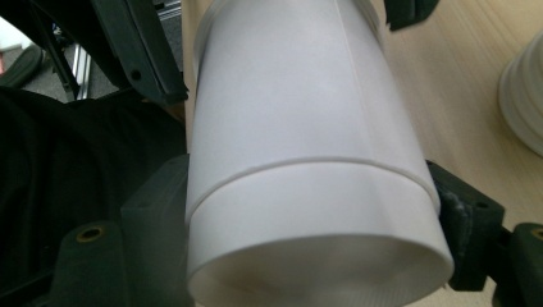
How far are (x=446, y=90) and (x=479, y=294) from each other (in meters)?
0.117

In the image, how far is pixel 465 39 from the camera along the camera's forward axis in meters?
0.186

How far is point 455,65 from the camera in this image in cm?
18.0

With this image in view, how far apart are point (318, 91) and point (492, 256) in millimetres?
53

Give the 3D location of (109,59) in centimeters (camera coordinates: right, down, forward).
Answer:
(-21.5, -12.5, 36.7)

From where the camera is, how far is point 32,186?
0.192 m

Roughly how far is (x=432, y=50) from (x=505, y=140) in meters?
0.073

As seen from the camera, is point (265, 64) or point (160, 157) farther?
point (160, 157)

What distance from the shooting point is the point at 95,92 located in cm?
89.3

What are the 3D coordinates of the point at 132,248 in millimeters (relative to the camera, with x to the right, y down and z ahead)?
(-29, 20, 58)

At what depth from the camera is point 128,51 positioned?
3.16 inches

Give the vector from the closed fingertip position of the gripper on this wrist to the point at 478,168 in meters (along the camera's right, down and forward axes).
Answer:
(0.108, 0.002, 0.043)

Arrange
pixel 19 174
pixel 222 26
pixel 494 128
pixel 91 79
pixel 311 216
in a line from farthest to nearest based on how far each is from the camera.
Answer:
pixel 91 79 → pixel 19 174 → pixel 494 128 → pixel 222 26 → pixel 311 216

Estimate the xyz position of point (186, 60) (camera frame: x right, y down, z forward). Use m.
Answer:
(-0.069, -0.076, 0.227)

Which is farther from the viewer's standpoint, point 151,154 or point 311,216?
point 151,154

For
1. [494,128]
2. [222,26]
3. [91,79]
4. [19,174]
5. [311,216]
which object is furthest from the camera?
[91,79]

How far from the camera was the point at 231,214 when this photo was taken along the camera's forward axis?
4.9 centimetres

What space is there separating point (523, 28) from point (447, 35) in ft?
0.145

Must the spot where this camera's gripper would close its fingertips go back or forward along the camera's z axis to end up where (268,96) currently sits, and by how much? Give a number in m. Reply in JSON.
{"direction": "back", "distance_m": 0.053}

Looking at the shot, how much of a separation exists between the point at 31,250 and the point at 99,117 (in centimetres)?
10.8

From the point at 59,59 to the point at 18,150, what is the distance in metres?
0.818

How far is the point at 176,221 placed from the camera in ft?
0.205

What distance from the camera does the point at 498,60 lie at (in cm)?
17.6

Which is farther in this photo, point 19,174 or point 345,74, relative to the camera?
point 19,174

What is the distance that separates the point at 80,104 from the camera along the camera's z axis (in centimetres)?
25.6

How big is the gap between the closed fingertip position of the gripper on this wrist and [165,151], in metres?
0.140

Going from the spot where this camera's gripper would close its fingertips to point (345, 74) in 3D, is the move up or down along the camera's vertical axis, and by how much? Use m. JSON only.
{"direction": "up", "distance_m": 0.024}
